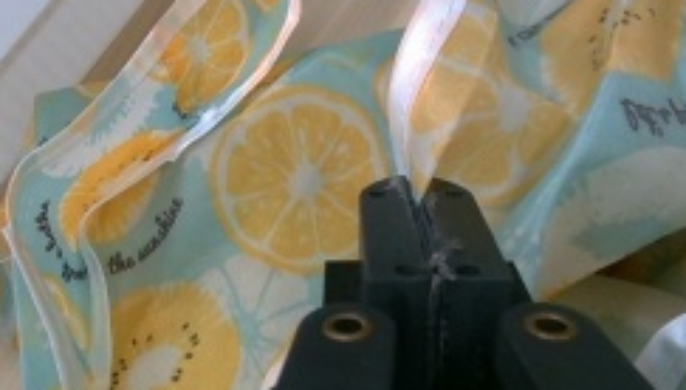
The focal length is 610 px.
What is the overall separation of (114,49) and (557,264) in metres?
0.221

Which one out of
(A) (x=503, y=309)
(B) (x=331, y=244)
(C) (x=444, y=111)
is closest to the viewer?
(A) (x=503, y=309)

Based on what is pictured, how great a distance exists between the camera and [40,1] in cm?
22.2

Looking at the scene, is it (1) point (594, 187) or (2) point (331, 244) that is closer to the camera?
(1) point (594, 187)

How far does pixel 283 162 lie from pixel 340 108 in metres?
0.025

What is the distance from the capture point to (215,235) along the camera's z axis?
7.83 inches

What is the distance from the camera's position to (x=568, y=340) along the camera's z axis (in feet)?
0.226

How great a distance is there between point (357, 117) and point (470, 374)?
12.0 cm

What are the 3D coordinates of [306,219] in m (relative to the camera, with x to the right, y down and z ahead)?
(-0.011, 0.007, 0.195)

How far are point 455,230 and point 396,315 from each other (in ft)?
0.061

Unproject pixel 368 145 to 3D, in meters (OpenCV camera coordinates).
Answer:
(0.008, -0.015, 0.191)

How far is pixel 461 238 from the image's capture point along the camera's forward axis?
9.1 cm

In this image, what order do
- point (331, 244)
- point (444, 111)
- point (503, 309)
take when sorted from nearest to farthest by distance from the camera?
point (503, 309), point (444, 111), point (331, 244)

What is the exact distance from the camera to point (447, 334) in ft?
0.269

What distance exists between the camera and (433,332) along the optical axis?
82 mm

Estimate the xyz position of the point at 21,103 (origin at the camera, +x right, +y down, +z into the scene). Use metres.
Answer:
(-0.118, -0.034, 0.227)

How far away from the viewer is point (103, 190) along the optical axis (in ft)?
0.609

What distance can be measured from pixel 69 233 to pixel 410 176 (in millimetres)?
114

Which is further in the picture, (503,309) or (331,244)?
(331,244)

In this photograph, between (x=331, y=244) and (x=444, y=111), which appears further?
(x=331, y=244)

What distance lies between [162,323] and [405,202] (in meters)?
0.118

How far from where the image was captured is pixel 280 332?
18.8 centimetres

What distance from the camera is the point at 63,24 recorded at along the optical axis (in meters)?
0.231
